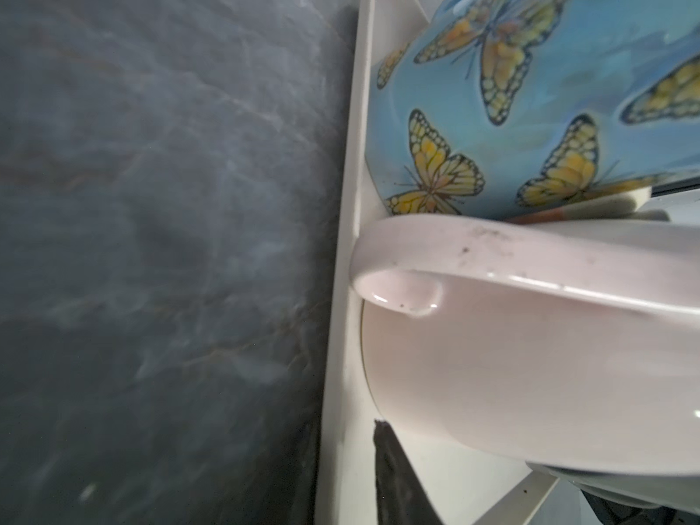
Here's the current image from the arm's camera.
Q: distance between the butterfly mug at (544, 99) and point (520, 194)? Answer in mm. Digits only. 30
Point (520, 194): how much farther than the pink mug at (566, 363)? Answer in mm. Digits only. 34
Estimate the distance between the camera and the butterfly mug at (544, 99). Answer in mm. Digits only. 82
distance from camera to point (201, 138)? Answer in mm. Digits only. 81
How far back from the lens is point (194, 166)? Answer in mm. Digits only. 79
